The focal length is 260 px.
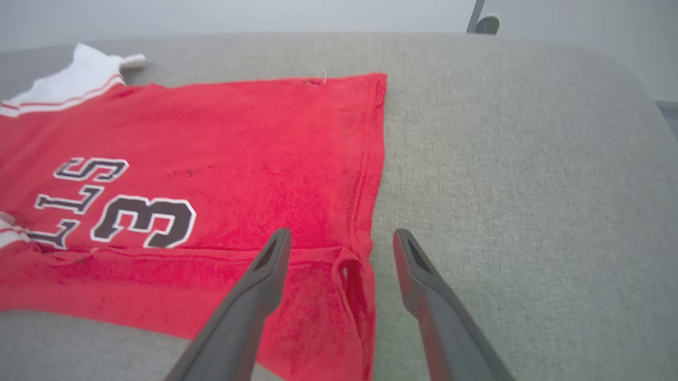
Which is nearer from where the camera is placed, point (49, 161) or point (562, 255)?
point (562, 255)

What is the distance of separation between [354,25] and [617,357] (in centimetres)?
56.0

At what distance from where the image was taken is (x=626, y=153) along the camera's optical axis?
0.23m

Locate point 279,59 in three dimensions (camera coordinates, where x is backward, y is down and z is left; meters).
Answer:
(-0.306, -0.153, 0.069)

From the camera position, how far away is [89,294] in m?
0.18

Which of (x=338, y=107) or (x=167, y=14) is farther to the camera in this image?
(x=167, y=14)

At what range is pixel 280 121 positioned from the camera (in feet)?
0.82

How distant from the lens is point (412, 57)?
29.8 cm

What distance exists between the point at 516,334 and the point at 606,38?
62.6 cm

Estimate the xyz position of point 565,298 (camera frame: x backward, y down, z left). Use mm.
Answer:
(-172, 75, -154)

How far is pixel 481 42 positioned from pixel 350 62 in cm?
16.4

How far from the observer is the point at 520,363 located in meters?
0.16

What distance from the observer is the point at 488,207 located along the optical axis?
202 mm

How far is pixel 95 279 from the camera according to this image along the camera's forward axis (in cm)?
18.9

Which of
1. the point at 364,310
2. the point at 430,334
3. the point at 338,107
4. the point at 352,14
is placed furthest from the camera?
the point at 352,14

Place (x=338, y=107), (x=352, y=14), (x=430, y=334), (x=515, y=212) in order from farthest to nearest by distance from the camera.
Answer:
(x=352, y=14), (x=338, y=107), (x=515, y=212), (x=430, y=334)

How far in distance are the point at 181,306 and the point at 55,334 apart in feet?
0.36

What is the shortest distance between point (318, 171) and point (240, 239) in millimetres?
80

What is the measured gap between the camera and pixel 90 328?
7.26 inches

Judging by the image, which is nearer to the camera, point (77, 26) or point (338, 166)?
point (338, 166)

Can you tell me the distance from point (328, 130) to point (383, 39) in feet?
0.55

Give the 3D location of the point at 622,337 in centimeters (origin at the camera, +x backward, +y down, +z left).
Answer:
(-15.9, 9.8, -18.6)

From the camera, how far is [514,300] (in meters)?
0.17
